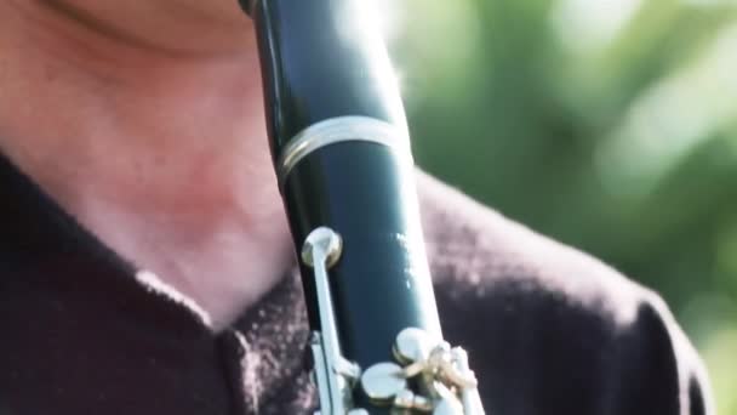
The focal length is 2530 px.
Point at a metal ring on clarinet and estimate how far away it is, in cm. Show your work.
Position in the image: (341, 135)
Edges: (283, 151), (405, 131)
Span in pixels = sqrt((405 - 283)**2 + (151 - 131)**2) = 124 px
Physical span ~ 3.1 cm
Depth = focal length * physical span / span in pixels = 2530 * 3.1 / 124 = 63.2 cm
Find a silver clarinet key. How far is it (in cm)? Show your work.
Position in the image: (383, 382)
Edges: (363, 387), (404, 377)
Span in pixels = sqrt((404 - 363)**2 + (387 - 377)**2) = 42 px
Physical span ~ 1.0 cm
Depth = focal length * physical span / span in pixels = 2530 * 1.0 / 42 = 60.2 cm
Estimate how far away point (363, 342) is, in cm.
60.8
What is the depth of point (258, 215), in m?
0.781
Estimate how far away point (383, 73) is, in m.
0.641
